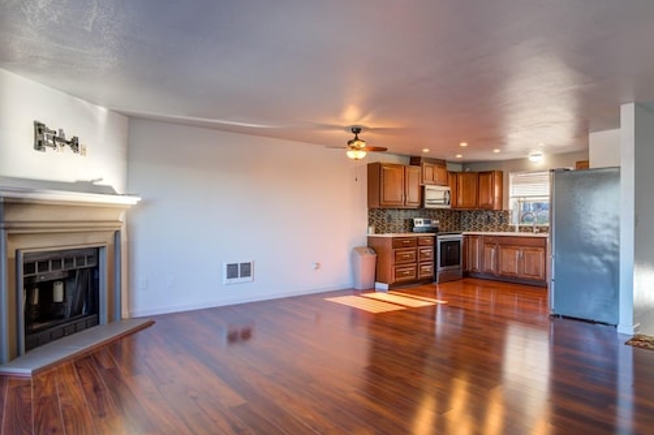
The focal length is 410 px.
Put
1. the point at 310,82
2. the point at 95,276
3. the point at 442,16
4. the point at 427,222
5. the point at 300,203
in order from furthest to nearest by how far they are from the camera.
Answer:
1. the point at 427,222
2. the point at 300,203
3. the point at 95,276
4. the point at 310,82
5. the point at 442,16

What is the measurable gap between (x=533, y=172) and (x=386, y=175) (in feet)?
10.1

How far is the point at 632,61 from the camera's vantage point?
2.93m

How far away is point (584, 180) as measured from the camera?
460 centimetres

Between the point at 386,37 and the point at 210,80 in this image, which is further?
the point at 210,80

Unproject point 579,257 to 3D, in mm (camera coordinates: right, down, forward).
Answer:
(2929, 462, 4615)

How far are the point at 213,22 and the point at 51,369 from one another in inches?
115

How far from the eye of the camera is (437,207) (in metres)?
8.09

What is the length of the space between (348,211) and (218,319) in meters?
3.03

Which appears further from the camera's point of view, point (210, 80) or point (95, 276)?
point (95, 276)

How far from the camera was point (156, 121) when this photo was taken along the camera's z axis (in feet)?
17.1

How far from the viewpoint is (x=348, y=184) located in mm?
7106

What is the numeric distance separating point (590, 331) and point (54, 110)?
5.75 m

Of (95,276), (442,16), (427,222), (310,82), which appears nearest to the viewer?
(442,16)

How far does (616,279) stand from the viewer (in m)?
4.29

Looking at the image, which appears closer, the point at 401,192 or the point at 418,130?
the point at 418,130

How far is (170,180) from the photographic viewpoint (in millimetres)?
5332

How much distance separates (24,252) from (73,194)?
61cm

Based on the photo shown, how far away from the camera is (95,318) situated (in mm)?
4576

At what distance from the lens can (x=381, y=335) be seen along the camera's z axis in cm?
420

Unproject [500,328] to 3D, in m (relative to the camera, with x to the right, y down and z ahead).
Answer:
(1.90, 1.21, 4.36)

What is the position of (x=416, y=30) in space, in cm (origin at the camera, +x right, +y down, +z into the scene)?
(55, -114, 253)

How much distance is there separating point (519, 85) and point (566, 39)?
924mm
